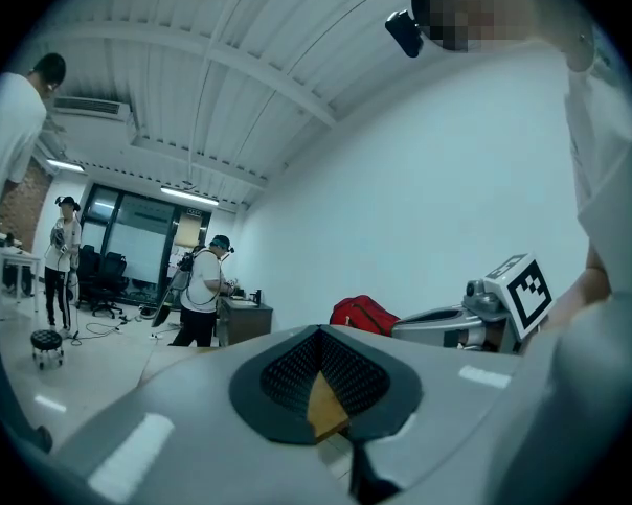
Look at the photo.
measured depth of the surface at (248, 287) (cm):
242.0
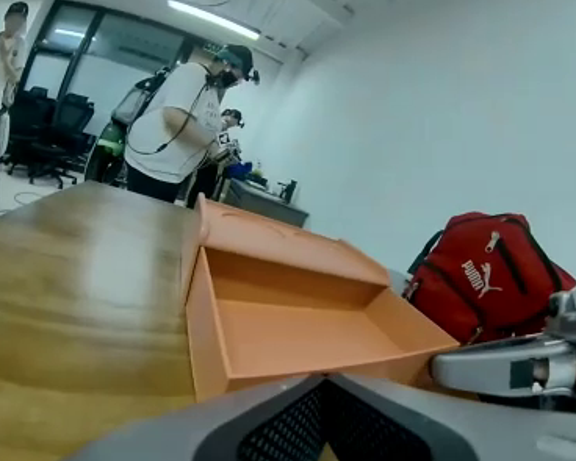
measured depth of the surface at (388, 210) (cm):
101.2
